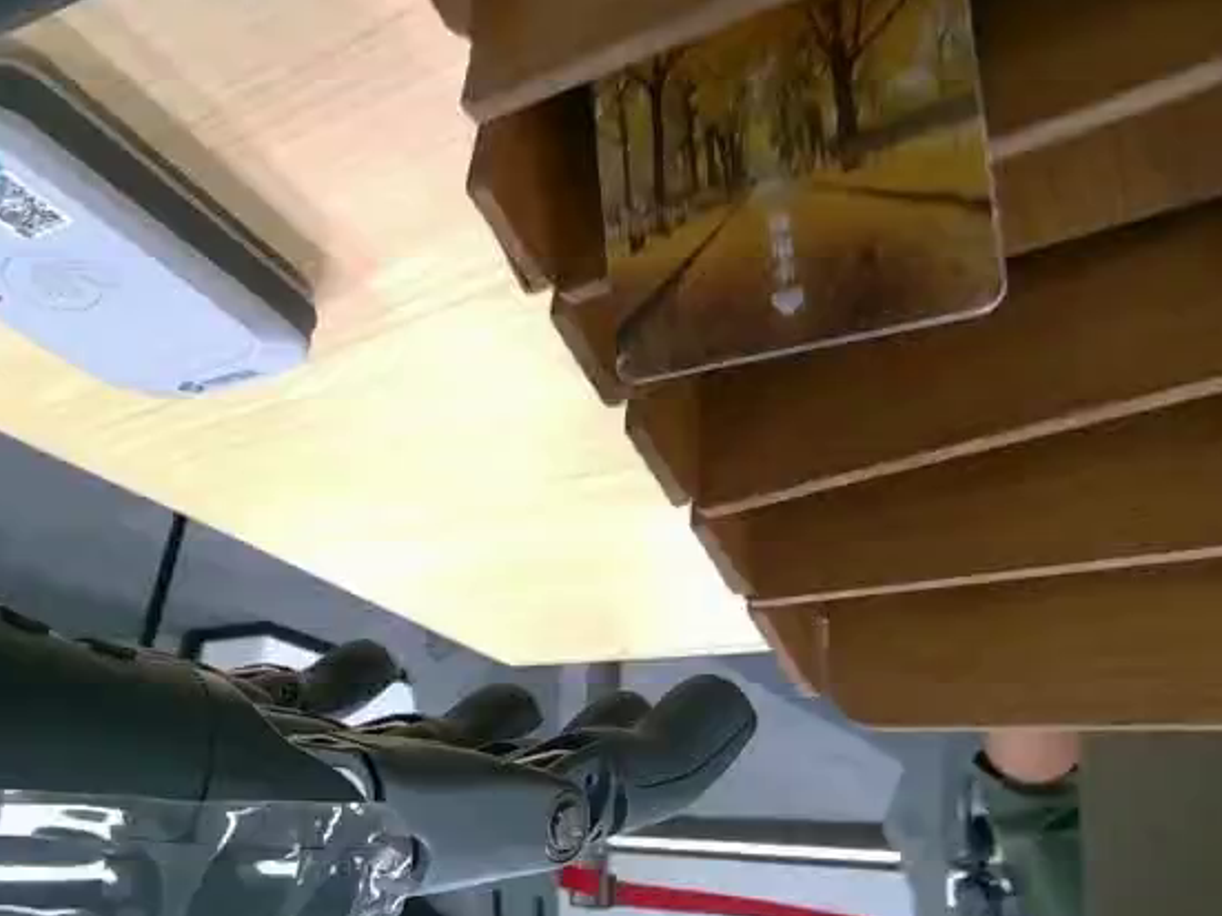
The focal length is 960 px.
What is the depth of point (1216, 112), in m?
0.131
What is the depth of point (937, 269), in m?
0.123
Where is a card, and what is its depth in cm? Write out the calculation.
Location: (801, 163)
Endpoints: (602, 198), (983, 123)
Size in the image = sqrt((983 - 602)^2 + (198 - 123)^2) = 388 px
Physical size: about 5.4 cm
Distance = focal length * physical size / size in the image = 960 * 5.4 / 388 = 13.4 cm
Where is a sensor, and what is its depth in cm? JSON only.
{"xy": [92, 262], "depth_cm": 27.9}
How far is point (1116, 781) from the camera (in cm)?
28.6
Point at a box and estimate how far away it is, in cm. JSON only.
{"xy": [1121, 360], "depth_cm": 14.5}
